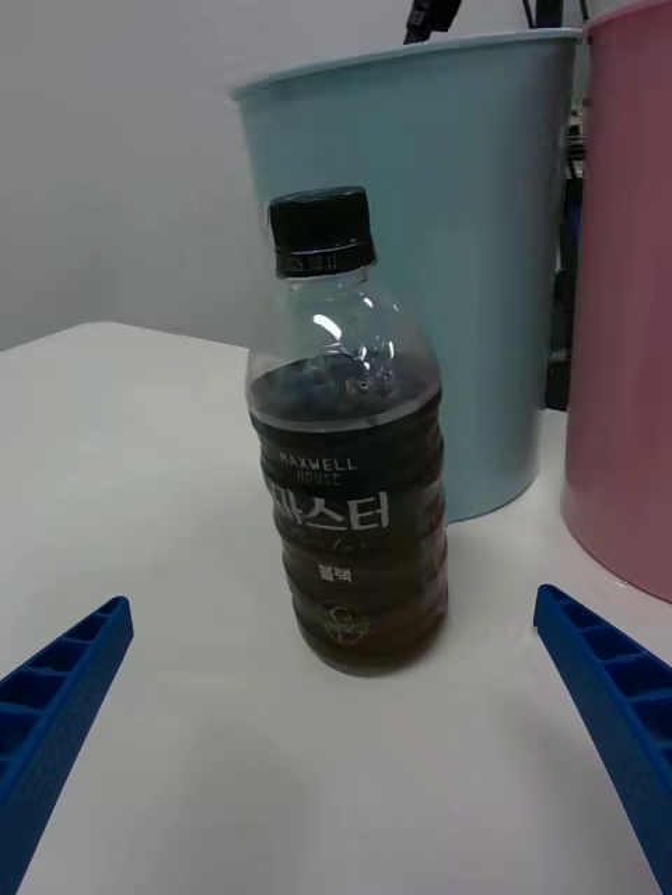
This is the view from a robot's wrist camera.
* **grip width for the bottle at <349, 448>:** 6.1 centimetres.
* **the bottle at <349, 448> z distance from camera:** 17.0 centimetres.
